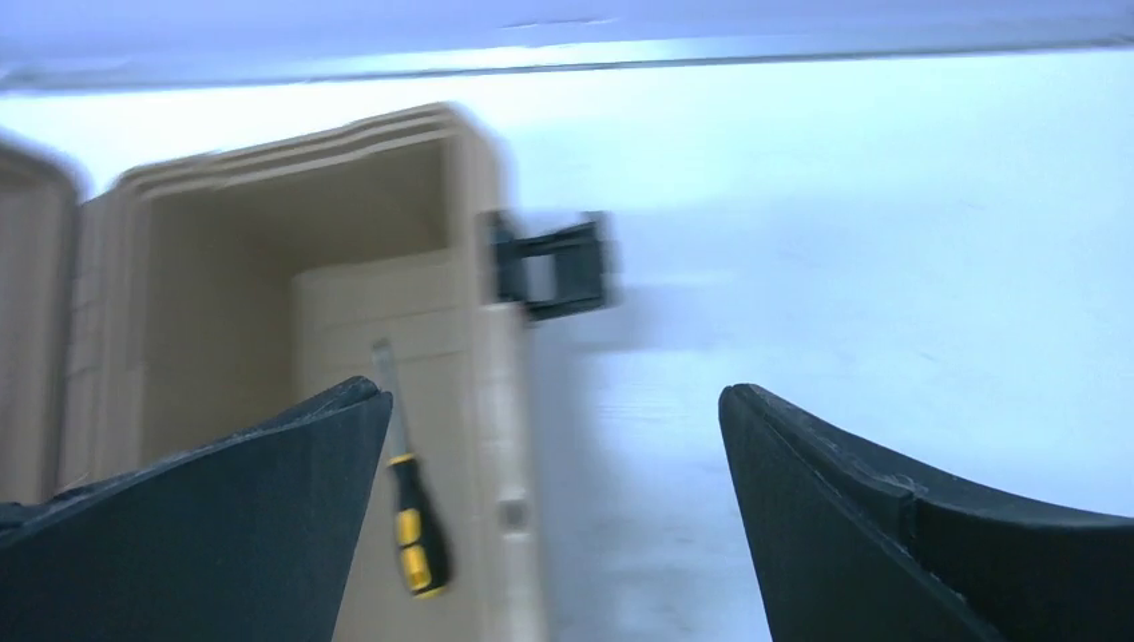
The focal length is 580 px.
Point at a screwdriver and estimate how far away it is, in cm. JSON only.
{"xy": [419, 535], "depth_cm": 41.7}
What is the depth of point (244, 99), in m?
0.550
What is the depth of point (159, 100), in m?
0.567
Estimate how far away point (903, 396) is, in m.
0.410
